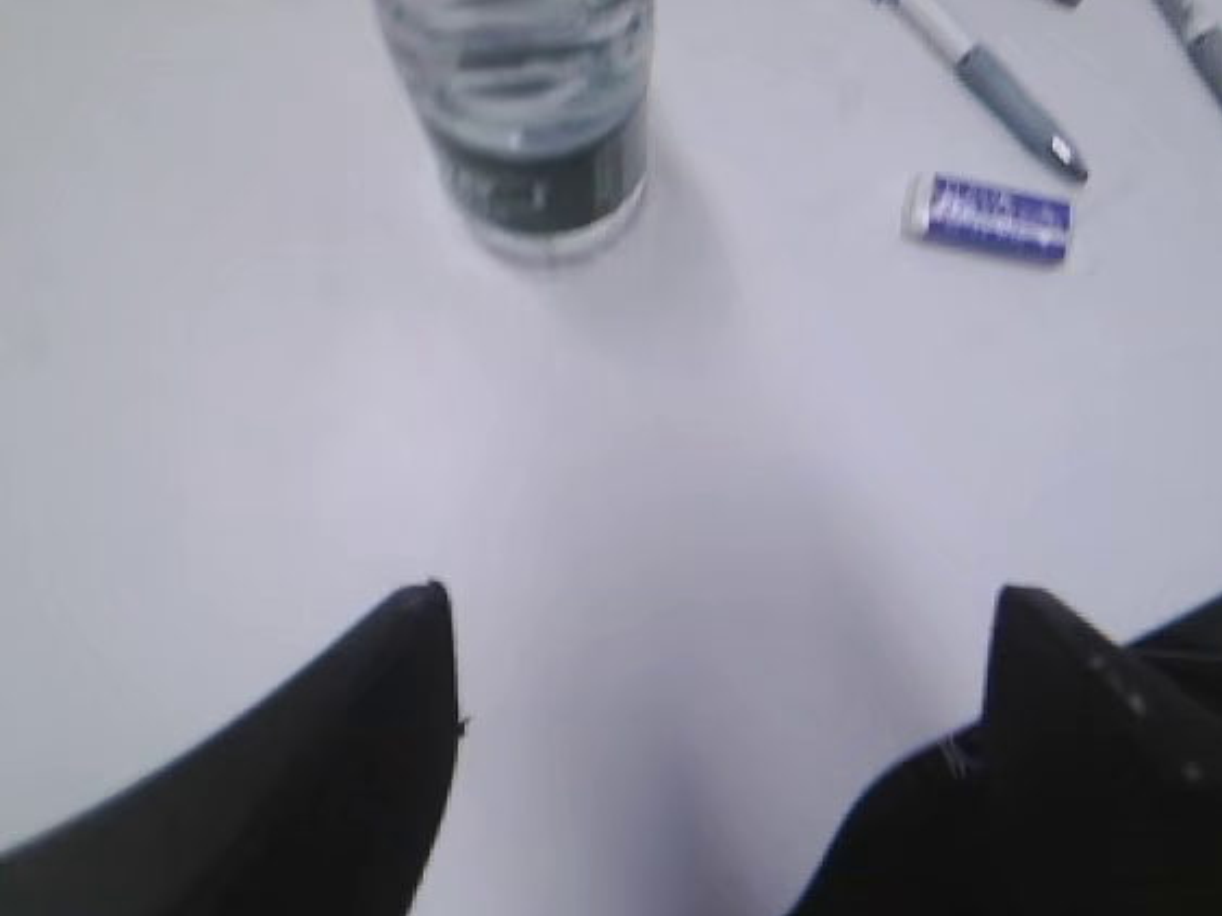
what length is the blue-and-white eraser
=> About 2.0 inches
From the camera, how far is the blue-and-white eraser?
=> About 12.8 inches
